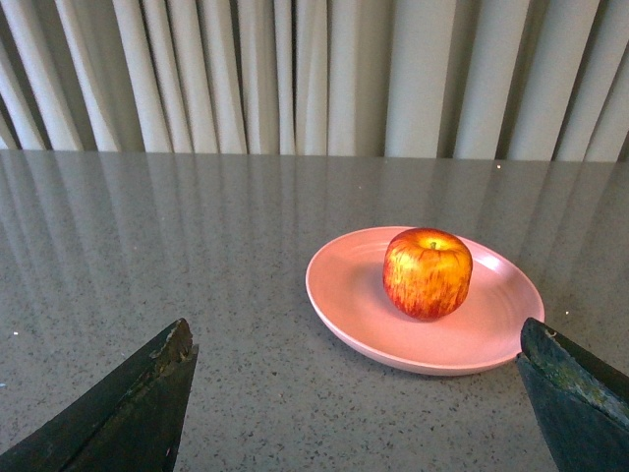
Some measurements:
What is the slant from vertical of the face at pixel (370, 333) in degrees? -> Around 88°
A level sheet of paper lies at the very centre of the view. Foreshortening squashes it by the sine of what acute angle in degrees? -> Around 28°
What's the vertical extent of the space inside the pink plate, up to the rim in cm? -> Around 2.4 centimetres
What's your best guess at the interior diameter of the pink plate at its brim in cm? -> Around 18.5 centimetres
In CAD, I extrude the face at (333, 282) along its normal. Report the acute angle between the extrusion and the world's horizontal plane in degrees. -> Around 58°
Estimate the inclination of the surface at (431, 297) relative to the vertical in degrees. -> Around 2°
